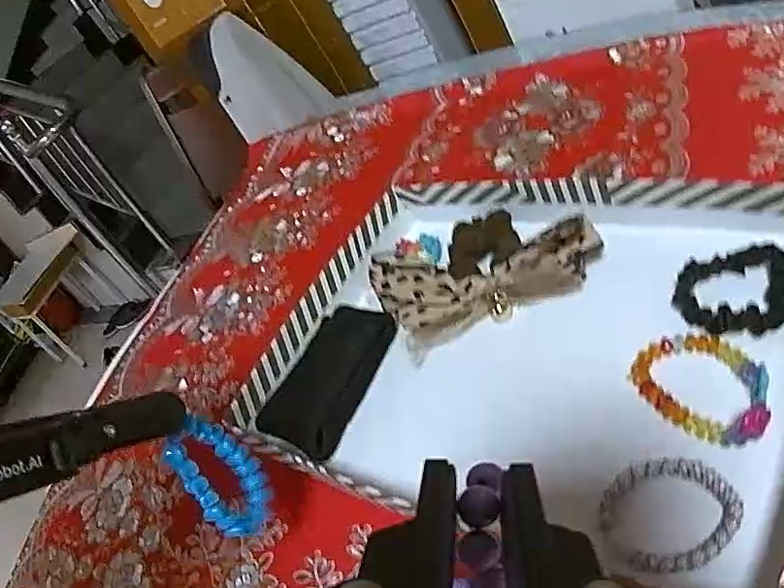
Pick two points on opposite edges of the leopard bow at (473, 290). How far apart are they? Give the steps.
Real size ≈ 13.3 cm
Edges: (384, 309), (586, 267)
Size in the image = sqrt((586 - 384)^2 + (309 - 267)^2) = 206 px
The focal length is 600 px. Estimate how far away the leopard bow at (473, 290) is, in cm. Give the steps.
Depth = focal length * real size / size in the image = 600 * 13.3 / 206 = 38.7 cm
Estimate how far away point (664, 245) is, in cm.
35.3
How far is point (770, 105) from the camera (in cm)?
40.4
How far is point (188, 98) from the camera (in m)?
1.318
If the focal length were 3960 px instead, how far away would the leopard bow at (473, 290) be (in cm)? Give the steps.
Depth = focal length * real size / size in the image = 3960 * 13.3 / 206 = 255.7 cm
